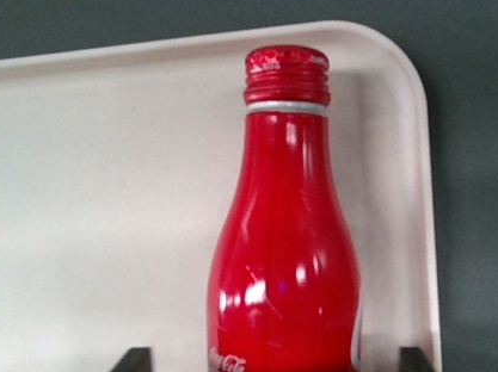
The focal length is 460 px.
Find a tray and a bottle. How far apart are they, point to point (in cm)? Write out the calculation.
Tray: at (55, 212), depth ≈ 19.4 cm
Bottle: at (283, 250), depth ≈ 14.4 cm
Offset across the image ≈ 9.9 cm
Depth offset = 19.4 - 14.4 = 5.0 cm
Total distance = √(offset across the image² + depth offset²) = √(9.9² + 5.0²) = 11.1 cm
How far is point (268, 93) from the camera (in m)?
0.149
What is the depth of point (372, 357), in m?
0.182
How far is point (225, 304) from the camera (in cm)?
14.8
